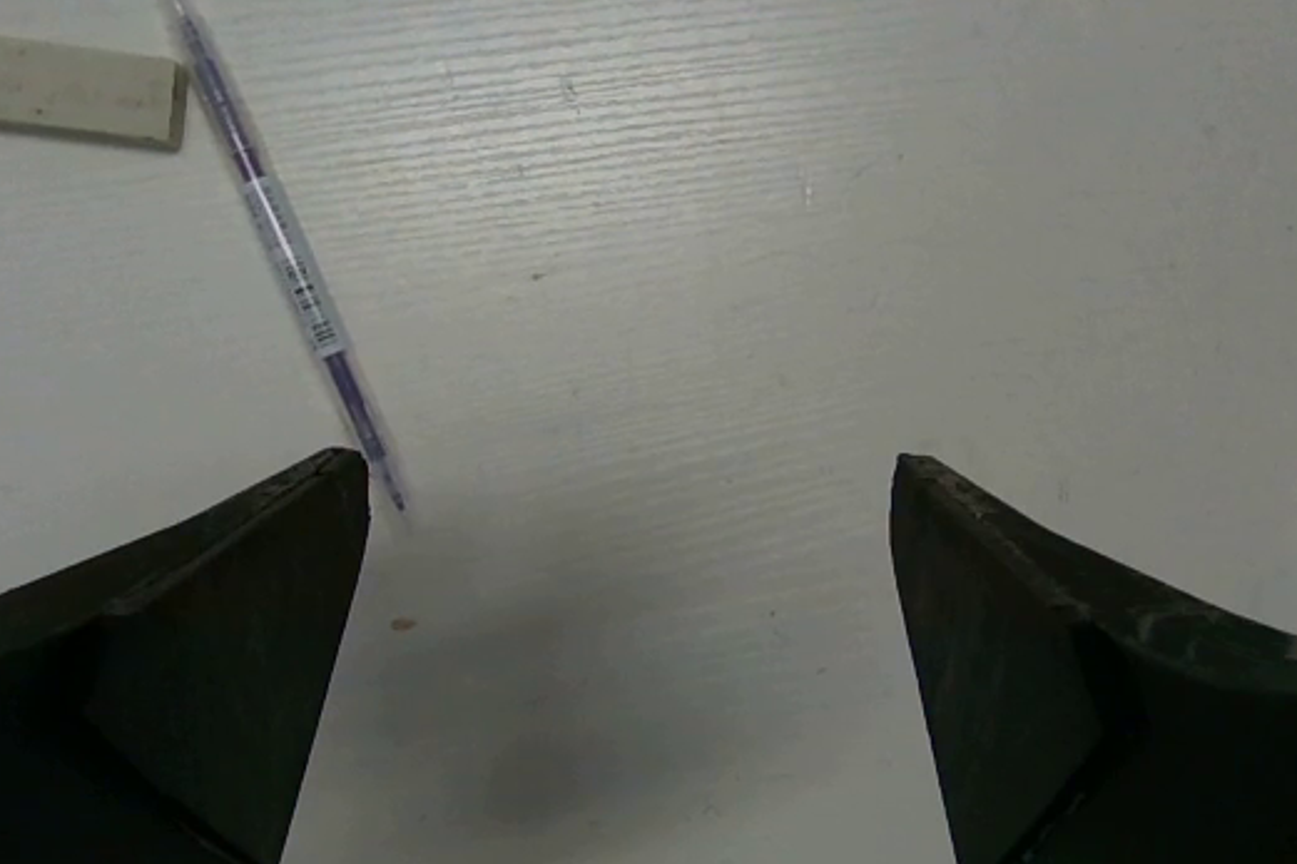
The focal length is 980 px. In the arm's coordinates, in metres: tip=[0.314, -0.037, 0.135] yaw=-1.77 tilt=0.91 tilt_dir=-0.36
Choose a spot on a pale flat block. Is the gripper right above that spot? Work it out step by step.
Pale flat block: pixel (60, 88)
Going straight down, the gripper lands at: (553, 427)
Error right in the picture ~ -0.120 m
Error up in the picture ~ 0.085 m
Picture right, in the arm's axes = (cos(yaw), sin(yaw)) = (cos(-1.77), sin(-1.77)) = (-0.198, -0.980)
Picture up, in the arm's axes = (-sin(yaw), cos(yaw)) = (0.980, -0.198)
Move = error right * picture right + error up * picture up = -0.120 * (-0.198, -0.980) + 0.085 * (0.980, -0.198) = (0.107, 0.101) m
Target = tip + move = (0.314, -0.037) + (0.107, 0.101) = (0.421, 0.064) m
Distance to move = sqrt(0.107**2 + 0.101**2) = 0.147 m
Lined up (within 0.02 m)? 0.147 >= 0.02, so no
